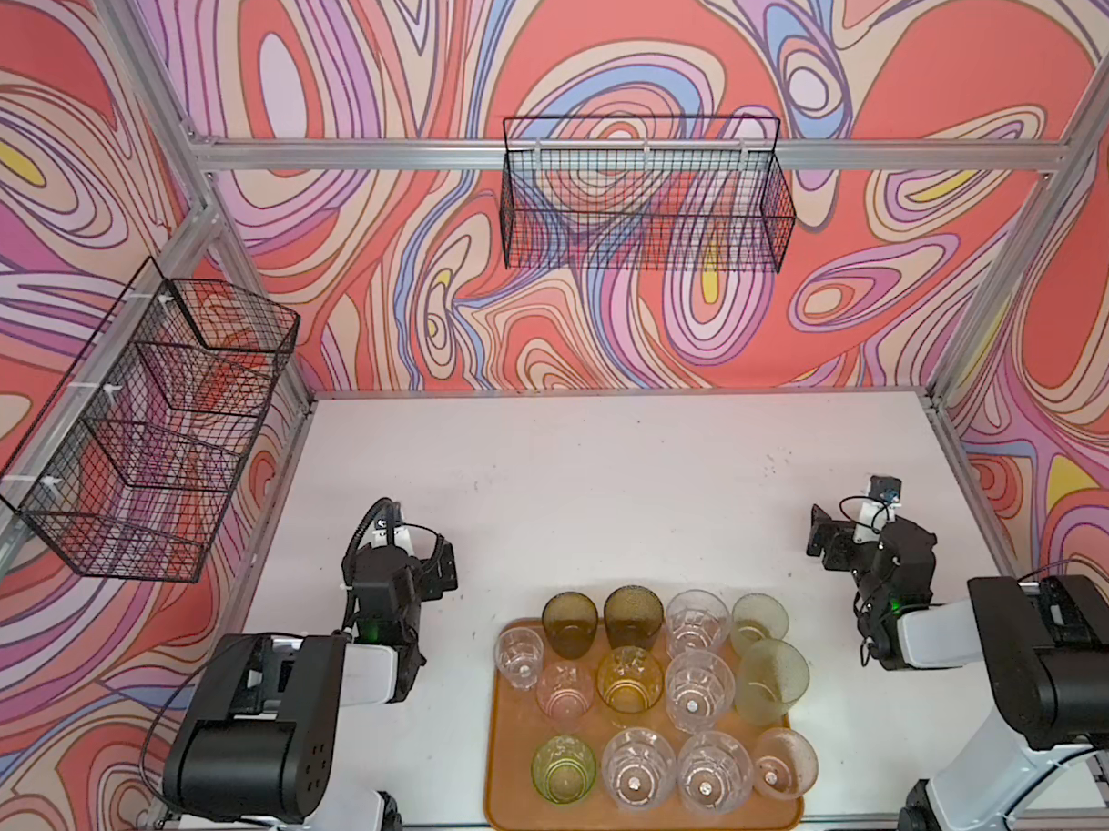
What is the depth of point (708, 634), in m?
0.92
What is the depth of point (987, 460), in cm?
114.2
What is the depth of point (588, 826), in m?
0.78
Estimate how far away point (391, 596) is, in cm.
72.7
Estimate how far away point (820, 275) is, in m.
1.09
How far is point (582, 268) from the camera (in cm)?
108.1
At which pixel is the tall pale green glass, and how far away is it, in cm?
(771, 677), 87.6 cm
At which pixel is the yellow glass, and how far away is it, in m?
(630, 681), 0.879 m
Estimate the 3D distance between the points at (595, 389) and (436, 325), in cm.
31.5
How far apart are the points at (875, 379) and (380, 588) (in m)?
0.99
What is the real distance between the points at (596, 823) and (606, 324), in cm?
76.3
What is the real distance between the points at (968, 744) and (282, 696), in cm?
60.6
